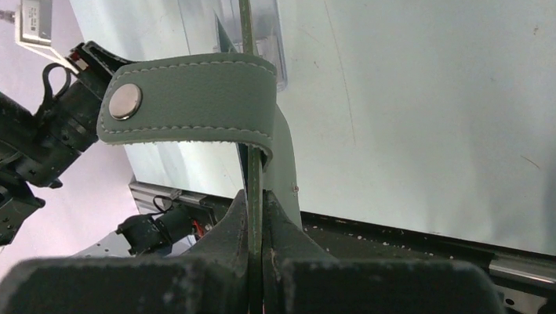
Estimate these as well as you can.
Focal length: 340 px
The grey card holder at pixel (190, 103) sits 3 in from the camera.
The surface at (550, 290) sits 11 in from the camera.
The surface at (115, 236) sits 23 in from the camera.
